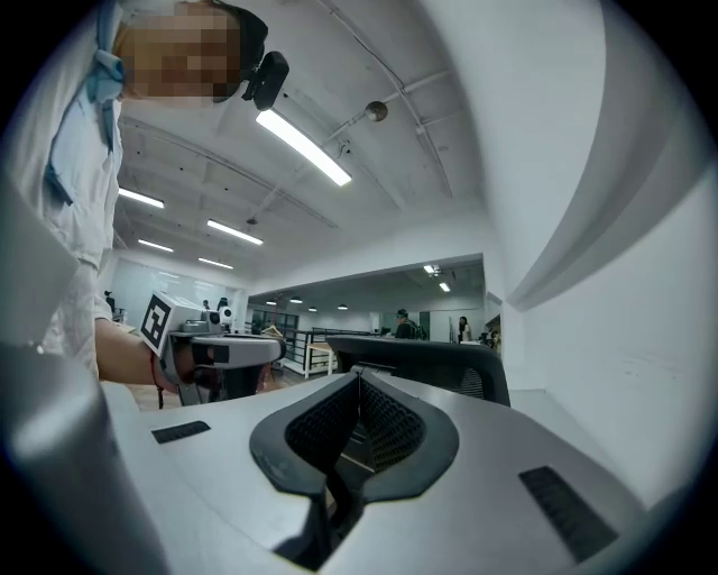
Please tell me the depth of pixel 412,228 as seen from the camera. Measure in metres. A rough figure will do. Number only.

2.5

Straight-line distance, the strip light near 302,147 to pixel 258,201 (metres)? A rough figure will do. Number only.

2.3

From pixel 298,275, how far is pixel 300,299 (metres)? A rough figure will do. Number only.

1.4

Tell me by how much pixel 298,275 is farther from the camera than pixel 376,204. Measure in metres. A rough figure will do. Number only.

1.4

